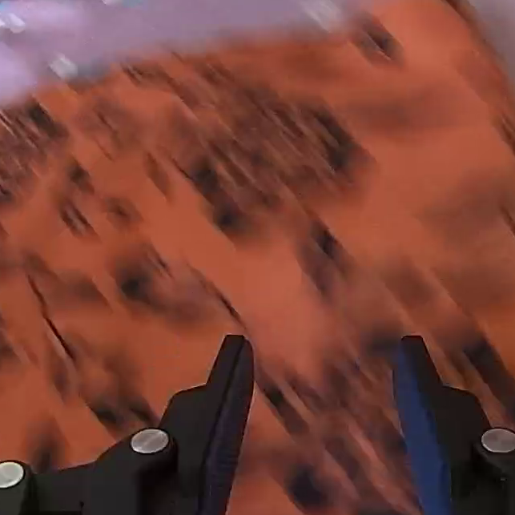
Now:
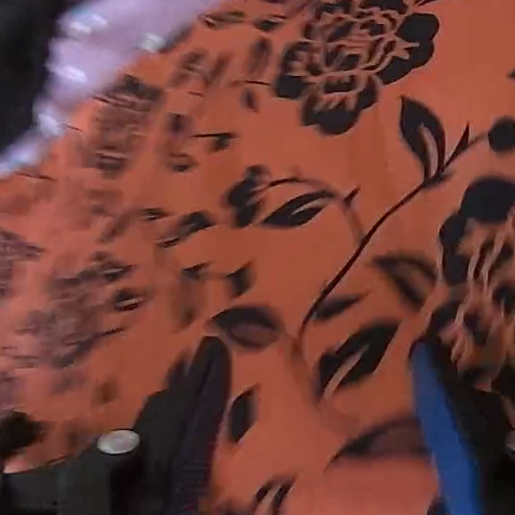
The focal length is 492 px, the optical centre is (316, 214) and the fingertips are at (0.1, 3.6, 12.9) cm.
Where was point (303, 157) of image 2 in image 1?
[201, 255]
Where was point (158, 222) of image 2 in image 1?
[41, 277]
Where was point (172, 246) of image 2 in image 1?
[53, 309]
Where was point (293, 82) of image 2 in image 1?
[205, 172]
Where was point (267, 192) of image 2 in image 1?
[158, 284]
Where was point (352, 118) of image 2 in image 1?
[261, 230]
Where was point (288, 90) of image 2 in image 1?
[199, 179]
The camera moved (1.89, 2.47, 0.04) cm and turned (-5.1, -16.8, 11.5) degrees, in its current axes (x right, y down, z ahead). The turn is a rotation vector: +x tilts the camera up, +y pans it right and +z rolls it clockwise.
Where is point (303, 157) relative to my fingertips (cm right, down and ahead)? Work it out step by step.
Match in image 1: (201, 255)
Lens distortion: small
Without the rotation = (201, 255) rotated by (5.1, 16.8, -11.5) degrees = (352, 218)
Shift in y = 218 − 157 = 61 px
Pixels from centre = 218 − 214 = 4 px
Depth = (focal length × move down − pixels from centre × move ahead) ÷ shift = (492 × 2.47 − 4 × 0.04) ÷ 61 = (1215.24 − 0.16) ÷ 61 = 1215.08 ÷ 61 = 19.9 cm
Right of the camera = (x − centre x) × depth ÷ focal length = (303 − 316) × 19.9 ÷ 492 = -0.5 cm
Down from the camera = (y − centre y) × depth ÷ focal length = (157 − 214) × 19.9 ÷ 492 = -2.3 cm
From the fingertips = (right, down, depth) − fingertips = (-0.5, -2.3, 19.9) − (0.1, 3.6, 12.9) = (-0.6, -5.9, 7.0) cm
If I closed now, would that point be between the fingertips? no
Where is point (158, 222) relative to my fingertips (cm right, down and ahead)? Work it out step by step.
Match in image 1: (41, 277)
Lens distortion: too large to triangulate
Estimated depth ≈ 23.1 cm
Right of the camera ≈ -7.7 cm
Down from the camera ≈ 0.4 cm
From the fingertips = (right, down, depth) − fingertips = (-7.7, 0.4, 23.1) − (0.1, 3.6, 12.9) = (-7.8, -3.2, 10.2) cm
If I closed now, would that point be between the fingertips? no
